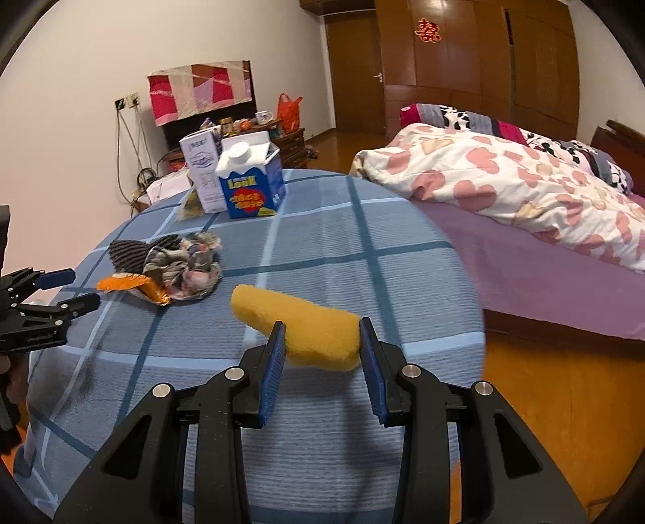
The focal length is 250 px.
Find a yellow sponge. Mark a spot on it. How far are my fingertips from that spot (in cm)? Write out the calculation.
Where the fingertips would meet: pixel (321, 333), depth ≈ 12.9 cm
Yellow sponge: pixel (323, 339), depth ≈ 11.4 cm
Forward = object depth - fingertip depth = 11.4 - 12.9 = -1.5 cm
Right of the fingertips ≈ 0.1 cm
Down from the fingertips ≈ -0.1 cm
Total distance = √(forward² + right² + down²) = √((-1.5)² + 0.1² + (-0.1)²) = 1.5 cm
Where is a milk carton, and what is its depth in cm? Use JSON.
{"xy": [249, 168], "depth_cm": 29.1}
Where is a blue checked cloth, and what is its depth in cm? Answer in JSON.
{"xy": [348, 244], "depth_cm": 25.1}
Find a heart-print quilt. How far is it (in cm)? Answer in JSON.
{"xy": [500, 179], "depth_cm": 48.4}
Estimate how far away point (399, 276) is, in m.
0.203
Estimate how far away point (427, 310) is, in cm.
17.1
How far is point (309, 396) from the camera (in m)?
0.137
